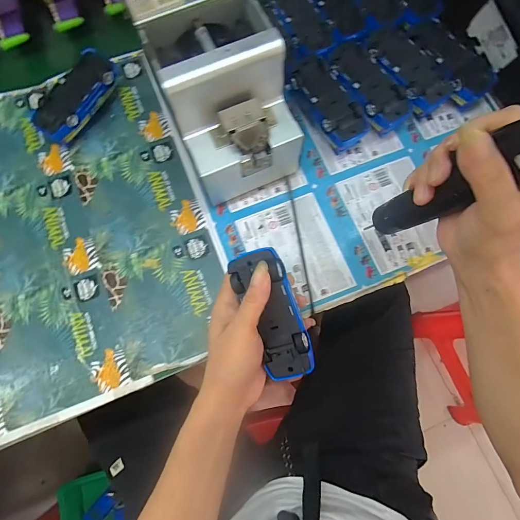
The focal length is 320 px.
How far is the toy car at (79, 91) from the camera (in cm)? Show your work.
Edge pixels: (110, 59), (42, 133)
Physical span: about 13.5 cm
Span in the image = sqrt((110 - 42)^2 + (133 - 59)^2) = 100 px
Distance from the camera = focal length * physical span / span in the image = 320 * 13.5 / 100 = 43.2 cm
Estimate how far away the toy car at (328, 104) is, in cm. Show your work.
Edge pixels: (295, 66), (357, 143)
Physical span: about 13.1 cm
Span in the image = sqrt((357 - 295)^2 + (143 - 66)^2) = 99 px
Distance from the camera = focal length * physical span / span in the image = 320 * 13.1 / 99 = 42.3 cm
